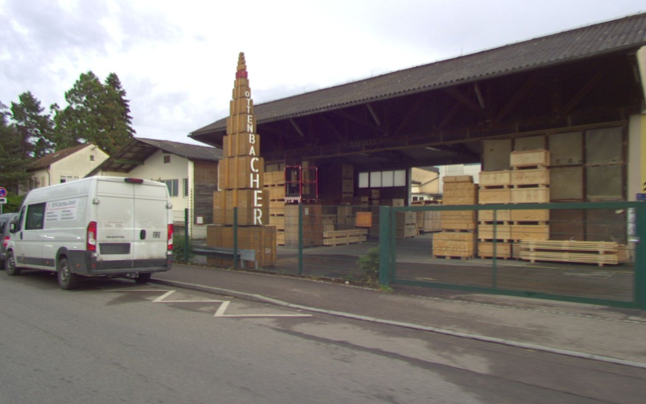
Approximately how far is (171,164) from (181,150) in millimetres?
4457

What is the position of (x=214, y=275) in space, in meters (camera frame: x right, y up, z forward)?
(-2.76, -1.81, 11.15)

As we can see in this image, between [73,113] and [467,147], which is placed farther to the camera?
[73,113]

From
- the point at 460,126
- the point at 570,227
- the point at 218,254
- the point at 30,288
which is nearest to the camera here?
the point at 30,288

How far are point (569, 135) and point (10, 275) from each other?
17.2 metres

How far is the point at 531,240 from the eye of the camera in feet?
46.0

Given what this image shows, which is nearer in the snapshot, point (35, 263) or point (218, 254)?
point (35, 263)

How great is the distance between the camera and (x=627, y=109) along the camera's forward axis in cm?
1351

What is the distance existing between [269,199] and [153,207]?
4.17 metres

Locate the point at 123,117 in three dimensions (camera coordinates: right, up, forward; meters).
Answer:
(-32.35, 13.30, 71.15)

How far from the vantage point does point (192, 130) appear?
21.9 m

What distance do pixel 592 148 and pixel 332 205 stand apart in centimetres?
1668

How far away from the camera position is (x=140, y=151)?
106 feet

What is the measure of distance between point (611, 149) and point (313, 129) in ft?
40.4

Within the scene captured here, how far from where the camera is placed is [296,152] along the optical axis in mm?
22151

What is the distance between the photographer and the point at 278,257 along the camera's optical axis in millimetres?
11434

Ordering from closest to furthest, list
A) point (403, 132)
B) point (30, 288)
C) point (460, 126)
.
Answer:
1. point (30, 288)
2. point (460, 126)
3. point (403, 132)

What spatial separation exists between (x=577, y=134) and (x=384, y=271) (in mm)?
9009

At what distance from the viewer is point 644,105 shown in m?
13.2

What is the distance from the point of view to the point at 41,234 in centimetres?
1087

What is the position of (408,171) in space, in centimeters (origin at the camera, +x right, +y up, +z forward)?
(559, 191, 2911)

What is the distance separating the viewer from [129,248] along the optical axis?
982cm

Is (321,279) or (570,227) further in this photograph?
(570,227)
